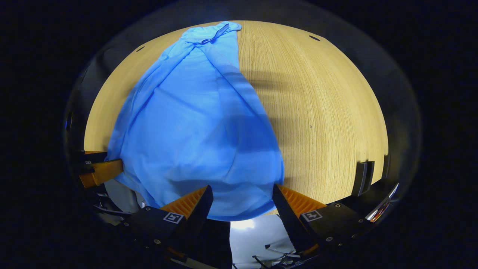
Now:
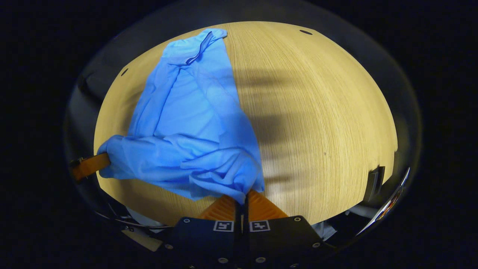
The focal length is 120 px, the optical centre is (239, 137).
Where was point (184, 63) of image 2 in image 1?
[200, 42]
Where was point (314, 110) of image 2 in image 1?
[303, 90]
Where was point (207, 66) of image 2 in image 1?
[219, 47]
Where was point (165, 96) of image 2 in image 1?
[177, 63]
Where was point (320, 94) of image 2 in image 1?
[311, 81]
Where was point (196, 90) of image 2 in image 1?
[205, 61]
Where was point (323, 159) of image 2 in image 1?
[308, 132]
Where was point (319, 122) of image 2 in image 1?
[307, 100]
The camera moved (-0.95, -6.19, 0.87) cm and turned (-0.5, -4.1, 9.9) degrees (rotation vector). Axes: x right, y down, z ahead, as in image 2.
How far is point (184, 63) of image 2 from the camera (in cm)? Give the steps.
Same point in image 1: (200, 42)
Lens distortion: too large to triangulate
Estimated depth ≈ 16.1 cm
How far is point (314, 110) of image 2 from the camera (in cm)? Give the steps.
Same point in image 1: (303, 90)
Lens distortion: too large to triangulate
Estimated depth ≈ 14.7 cm
